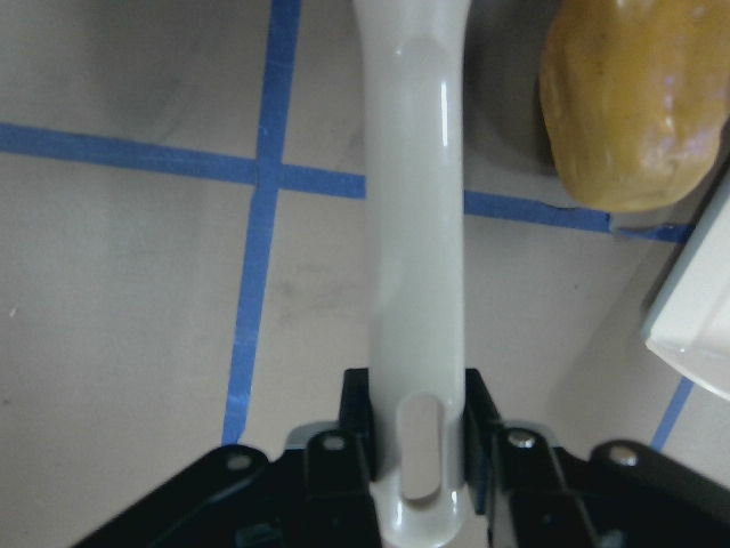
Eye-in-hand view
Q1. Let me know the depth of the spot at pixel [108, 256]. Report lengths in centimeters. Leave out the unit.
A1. 20.3

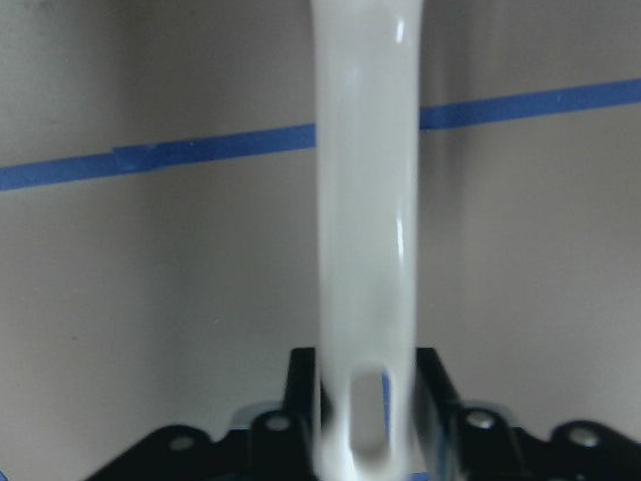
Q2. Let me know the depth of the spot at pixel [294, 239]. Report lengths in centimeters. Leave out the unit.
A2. 23.9

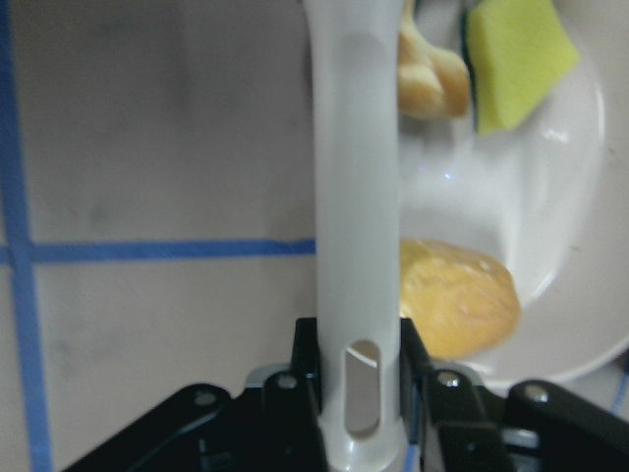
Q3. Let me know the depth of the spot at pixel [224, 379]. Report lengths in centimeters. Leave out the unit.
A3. 28.0

